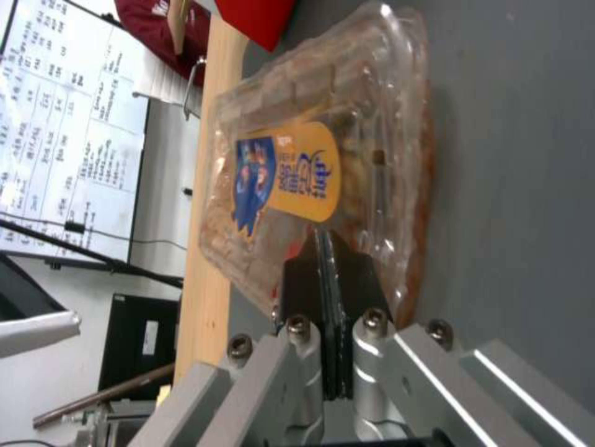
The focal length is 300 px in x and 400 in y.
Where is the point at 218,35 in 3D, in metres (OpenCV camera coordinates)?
(-0.148, -0.268, 0.567)

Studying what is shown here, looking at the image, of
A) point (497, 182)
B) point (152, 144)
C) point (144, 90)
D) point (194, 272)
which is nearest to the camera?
point (497, 182)

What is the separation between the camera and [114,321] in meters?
2.12

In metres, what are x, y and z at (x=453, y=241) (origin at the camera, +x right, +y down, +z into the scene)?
(0.053, 0.004, 0.101)

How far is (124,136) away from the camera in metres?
2.22

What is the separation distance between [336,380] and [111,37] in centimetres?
287.4

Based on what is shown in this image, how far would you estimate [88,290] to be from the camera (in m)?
2.09

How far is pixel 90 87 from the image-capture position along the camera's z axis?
2.15 metres

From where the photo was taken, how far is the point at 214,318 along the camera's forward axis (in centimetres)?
33.1

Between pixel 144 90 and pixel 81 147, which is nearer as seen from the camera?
pixel 144 90

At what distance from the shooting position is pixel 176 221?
2.52m

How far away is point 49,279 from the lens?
1983 millimetres

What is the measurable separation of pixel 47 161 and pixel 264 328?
232.7 cm

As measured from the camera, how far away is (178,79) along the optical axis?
1.73 meters

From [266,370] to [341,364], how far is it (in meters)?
0.03

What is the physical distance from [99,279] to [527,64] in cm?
255.2

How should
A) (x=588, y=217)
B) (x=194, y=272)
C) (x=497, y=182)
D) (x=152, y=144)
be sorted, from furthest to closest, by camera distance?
(x=152, y=144), (x=194, y=272), (x=497, y=182), (x=588, y=217)

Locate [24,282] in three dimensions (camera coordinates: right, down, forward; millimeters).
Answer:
(-759, 121, 829)

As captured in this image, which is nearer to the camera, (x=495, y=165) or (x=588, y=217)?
(x=588, y=217)

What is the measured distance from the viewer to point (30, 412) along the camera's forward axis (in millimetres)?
1813

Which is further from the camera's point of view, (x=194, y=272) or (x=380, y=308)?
(x=194, y=272)

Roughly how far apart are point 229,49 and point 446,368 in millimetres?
473

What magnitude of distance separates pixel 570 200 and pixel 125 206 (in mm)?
2419
